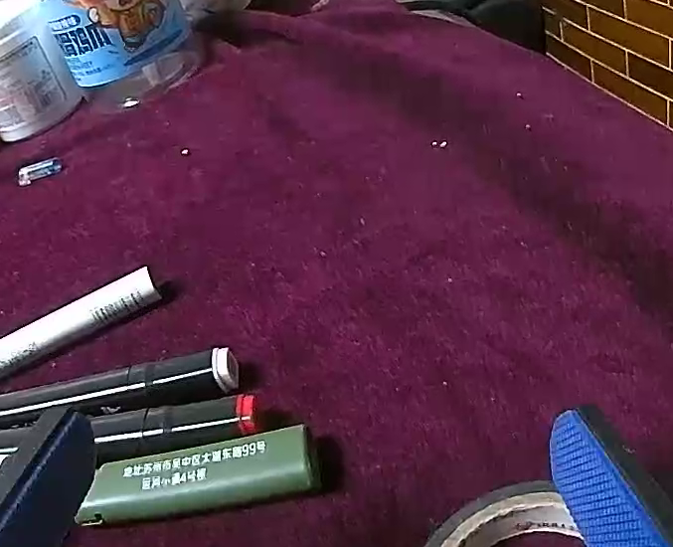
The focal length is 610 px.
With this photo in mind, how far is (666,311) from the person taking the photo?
0.170 m

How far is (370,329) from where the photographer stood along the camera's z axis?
20.5 centimetres

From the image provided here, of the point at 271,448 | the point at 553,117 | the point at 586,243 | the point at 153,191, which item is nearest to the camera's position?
the point at 271,448

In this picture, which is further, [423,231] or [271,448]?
[423,231]

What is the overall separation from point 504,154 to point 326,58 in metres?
0.149

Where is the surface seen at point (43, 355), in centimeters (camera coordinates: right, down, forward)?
(-12.3, 3.6, 23.6)

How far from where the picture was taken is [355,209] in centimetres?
25.5

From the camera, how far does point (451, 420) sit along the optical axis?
0.561 feet

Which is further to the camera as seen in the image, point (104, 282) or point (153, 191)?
point (153, 191)

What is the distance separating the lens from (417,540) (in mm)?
147

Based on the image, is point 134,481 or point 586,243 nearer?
point 134,481

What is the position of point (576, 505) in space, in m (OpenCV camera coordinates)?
(0.044, 0.043, 0.102)

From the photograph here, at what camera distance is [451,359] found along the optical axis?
186 mm

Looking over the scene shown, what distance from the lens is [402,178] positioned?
0.262 metres

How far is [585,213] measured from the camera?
0.203 m

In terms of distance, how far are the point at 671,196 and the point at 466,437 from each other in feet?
0.367

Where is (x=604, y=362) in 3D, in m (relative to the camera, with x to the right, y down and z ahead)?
(0.080, 0.027, 0.169)

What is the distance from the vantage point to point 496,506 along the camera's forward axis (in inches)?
5.16

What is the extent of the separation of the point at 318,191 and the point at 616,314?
0.143 meters

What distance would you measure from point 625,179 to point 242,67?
0.263 meters

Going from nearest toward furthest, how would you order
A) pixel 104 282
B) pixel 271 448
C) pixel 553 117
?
pixel 271 448, pixel 553 117, pixel 104 282

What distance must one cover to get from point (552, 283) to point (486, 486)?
0.249 feet

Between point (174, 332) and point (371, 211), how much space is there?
0.093 meters
